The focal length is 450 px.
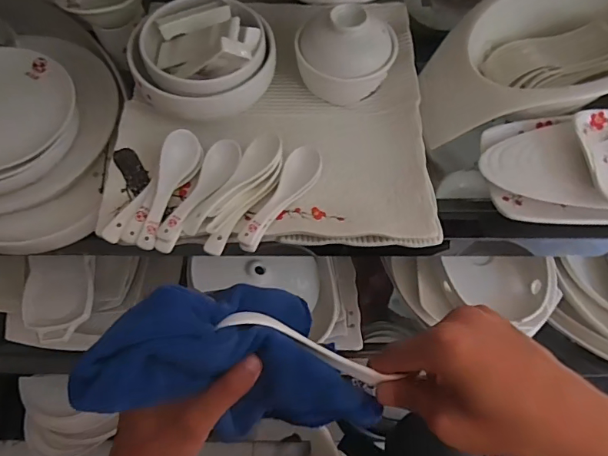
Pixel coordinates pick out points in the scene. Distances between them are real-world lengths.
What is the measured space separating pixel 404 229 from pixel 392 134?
11.6 centimetres

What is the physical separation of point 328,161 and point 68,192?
0.29 m

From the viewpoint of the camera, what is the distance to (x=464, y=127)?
53.7 centimetres

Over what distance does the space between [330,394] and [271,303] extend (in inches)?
2.81

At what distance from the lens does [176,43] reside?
473mm

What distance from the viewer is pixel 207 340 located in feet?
0.82

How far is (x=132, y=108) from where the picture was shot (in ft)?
1.62

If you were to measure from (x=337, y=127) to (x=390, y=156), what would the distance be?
0.07 meters

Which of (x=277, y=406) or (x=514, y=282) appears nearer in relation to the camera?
(x=277, y=406)

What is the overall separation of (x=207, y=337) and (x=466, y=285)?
1.631 ft

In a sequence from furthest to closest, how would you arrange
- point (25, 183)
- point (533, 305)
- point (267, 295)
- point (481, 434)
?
point (533, 305) > point (25, 183) > point (267, 295) > point (481, 434)

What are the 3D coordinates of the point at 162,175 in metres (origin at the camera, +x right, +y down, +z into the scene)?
(-0.139, -0.052, 0.443)

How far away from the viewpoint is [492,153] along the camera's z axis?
49.8 cm

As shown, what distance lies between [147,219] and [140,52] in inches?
6.77

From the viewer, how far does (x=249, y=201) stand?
0.44m

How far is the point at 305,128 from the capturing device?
51.3 centimetres

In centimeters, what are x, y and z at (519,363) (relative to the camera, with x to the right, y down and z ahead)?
(11.5, 7.2, 24.2)

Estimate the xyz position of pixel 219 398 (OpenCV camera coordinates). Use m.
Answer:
(-0.053, 0.107, 0.283)

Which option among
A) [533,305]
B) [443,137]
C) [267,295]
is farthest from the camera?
[533,305]

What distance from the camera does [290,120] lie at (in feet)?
1.70

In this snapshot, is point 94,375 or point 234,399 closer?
point 94,375

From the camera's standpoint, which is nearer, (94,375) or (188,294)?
(94,375)

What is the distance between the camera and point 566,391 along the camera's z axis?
0.781ft
